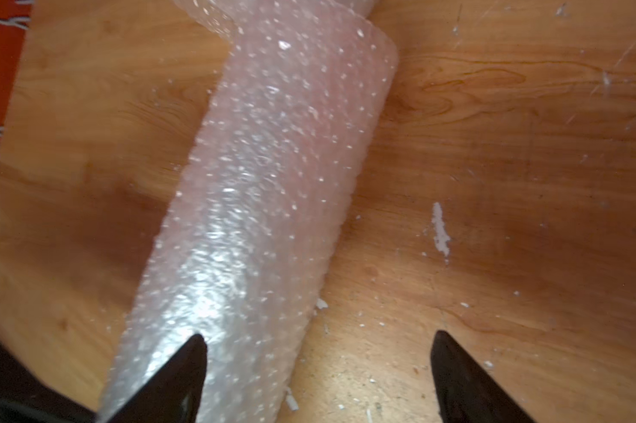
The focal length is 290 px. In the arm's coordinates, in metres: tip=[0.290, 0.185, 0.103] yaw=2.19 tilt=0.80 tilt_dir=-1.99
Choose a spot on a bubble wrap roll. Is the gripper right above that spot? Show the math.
Bubble wrap roll: at (245, 241)
Going straight down, the gripper lands at: (391, 304)
Gap right in the picture: about -0.052 m
Gap up in the picture: about 0.034 m
Picture right, in the arm's axes = (cos(yaw), sin(yaw)) = (cos(2.19), sin(2.19)) = (-0.580, 0.814)
Picture up, in the arm's axes = (-sin(yaw), cos(yaw)) = (-0.814, -0.580)
Move = gap right * picture right + gap up * picture up = -0.052 * (-0.580, 0.814) + 0.034 * (-0.814, -0.580) = (0.002, -0.062) m
Target = tip + move = (0.290, 0.185) + (0.002, -0.062) = (0.292, 0.123) m
Length of the move = sqrt(0.002^2 + (-0.062)^2) = 0.062 m
Lined up (within 0.02 m)? 0.062 >= 0.02, so no
